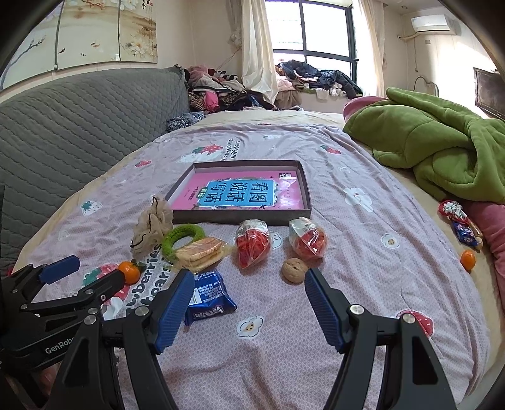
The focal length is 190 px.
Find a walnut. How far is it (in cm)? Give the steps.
Location: (294, 268)
Edge pixels: (289, 282), (298, 258)
Span in pixels = sqrt((298 - 289)^2 + (282 - 258)^2) = 26 px
Actual span: about 3.5 cm
Distance from the camera = focal length * actual span / span in pixels = 190 * 3.5 / 26 = 25.6 cm
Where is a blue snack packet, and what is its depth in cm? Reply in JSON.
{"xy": [210, 298], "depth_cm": 20.3}
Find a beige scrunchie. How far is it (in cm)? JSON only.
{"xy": [153, 225], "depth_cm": 30.6}
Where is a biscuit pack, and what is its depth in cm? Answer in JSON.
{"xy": [202, 251], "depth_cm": 25.9}
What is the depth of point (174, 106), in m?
1.550
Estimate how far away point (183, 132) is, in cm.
94.0
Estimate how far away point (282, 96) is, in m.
2.359
